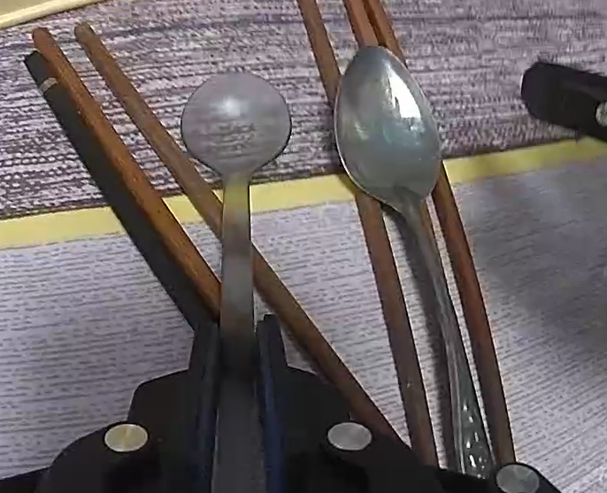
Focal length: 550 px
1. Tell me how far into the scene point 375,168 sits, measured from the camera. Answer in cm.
16.8 cm
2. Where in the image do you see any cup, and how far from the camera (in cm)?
no cup in view
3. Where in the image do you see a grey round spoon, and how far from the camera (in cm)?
236,131, 17.5 cm
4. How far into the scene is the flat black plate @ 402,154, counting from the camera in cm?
not found
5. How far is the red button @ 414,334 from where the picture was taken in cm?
no red button in this image
